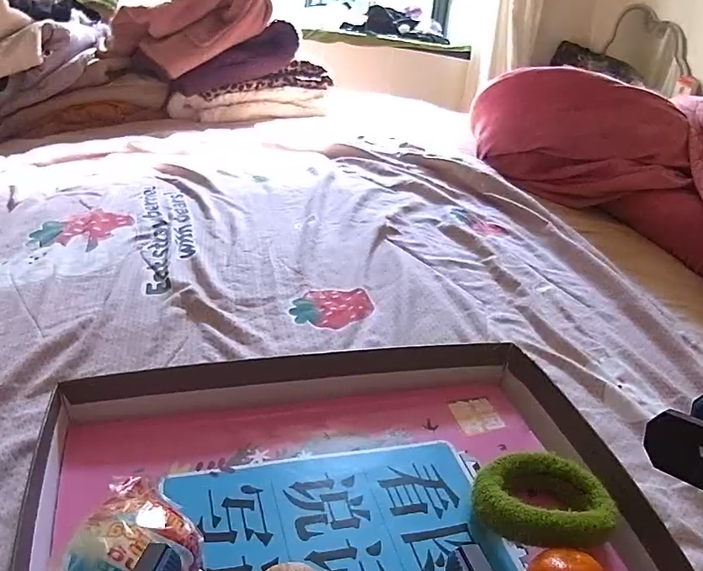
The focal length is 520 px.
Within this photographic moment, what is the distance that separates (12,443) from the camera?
252 mm

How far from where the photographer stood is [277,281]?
45.1 centimetres

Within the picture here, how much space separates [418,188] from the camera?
682mm

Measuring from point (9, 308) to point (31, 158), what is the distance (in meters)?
0.497

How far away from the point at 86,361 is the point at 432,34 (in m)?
3.098

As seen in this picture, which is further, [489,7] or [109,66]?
[489,7]

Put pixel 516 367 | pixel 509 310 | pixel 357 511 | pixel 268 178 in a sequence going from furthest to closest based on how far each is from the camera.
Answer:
pixel 268 178 → pixel 509 310 → pixel 516 367 → pixel 357 511

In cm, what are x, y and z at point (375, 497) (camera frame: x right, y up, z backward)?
(1.3, -10.9, -25.3)

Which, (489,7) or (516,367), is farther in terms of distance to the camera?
(489,7)

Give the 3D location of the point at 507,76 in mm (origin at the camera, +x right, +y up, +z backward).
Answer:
(275, 387, -856)

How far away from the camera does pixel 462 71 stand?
2884 millimetres

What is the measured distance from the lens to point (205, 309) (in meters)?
0.395

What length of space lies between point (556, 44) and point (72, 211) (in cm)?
317.0

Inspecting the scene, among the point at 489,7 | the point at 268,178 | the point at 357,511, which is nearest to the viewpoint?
the point at 357,511

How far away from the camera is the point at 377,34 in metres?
2.754

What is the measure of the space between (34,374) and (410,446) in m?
0.255

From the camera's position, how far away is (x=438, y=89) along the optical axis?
2902 millimetres

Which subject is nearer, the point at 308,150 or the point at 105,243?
the point at 105,243

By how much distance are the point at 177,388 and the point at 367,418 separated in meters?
0.117

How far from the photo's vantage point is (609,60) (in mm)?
2810

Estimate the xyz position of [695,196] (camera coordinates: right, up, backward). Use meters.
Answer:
(0.543, 0.179, -0.699)

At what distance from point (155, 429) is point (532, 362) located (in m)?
0.247

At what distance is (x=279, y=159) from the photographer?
75.2cm
